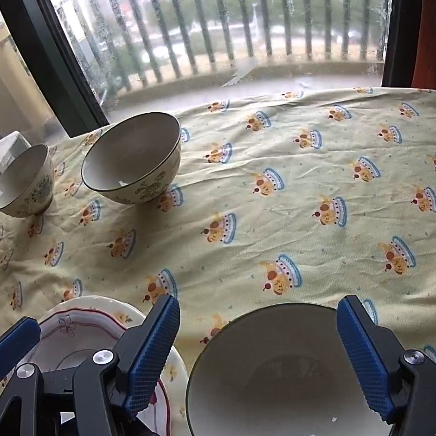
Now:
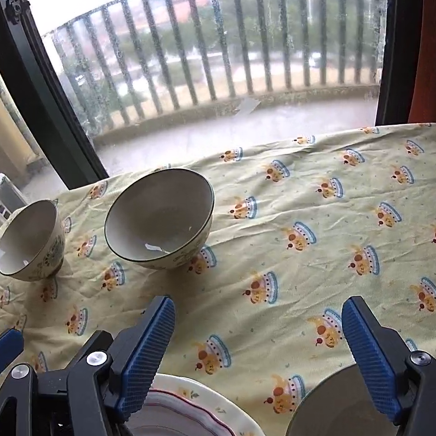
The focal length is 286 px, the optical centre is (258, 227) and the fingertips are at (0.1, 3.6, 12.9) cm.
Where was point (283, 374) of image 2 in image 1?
[224, 314]
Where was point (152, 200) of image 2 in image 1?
[130, 142]
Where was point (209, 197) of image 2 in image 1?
[177, 135]
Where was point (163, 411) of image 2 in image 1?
[99, 333]
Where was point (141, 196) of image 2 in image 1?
[121, 139]
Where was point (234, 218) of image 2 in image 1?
[208, 162]
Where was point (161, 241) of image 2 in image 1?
[132, 178]
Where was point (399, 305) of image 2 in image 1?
[362, 261]
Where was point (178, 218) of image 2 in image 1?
[149, 156]
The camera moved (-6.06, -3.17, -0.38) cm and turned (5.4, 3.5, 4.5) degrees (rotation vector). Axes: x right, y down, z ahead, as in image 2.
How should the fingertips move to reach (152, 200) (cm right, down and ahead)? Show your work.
Same point in image 1: (130, 142)
Lens distortion: too large to triangulate
Depth by eye ≈ 32.8 cm
Right of the camera ≈ -12.8 cm
Down from the camera ≈ -3.3 cm
From the fingertips = (right, down, depth) - fingertips = (-12.8, -3.3, 32.8) - (0.1, 3.6, 12.9) = (-12.9, -6.9, 19.9) cm
Would closing now pinch that exact spot? no
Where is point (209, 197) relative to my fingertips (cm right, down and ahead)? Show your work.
Same point in image 1: (177, 135)
Lens distortion: too large to triangulate
Depth by eye ≈ 29.8 cm
Right of the camera = (x - centre x) × depth / focal length = (209 - 258) × 29.8 / 286 = -5.1 cm
Down from the camera = (y - centre y) × depth / focal length = (197 - 227) × 29.8 / 286 = -3.1 cm
From the fingertips = (right, down, depth) - fingertips = (-5.1, -3.1, 29.8) - (0.1, 3.6, 12.9) = (-5.2, -6.7, 16.9) cm
Would closing now pinch that exact spot? no
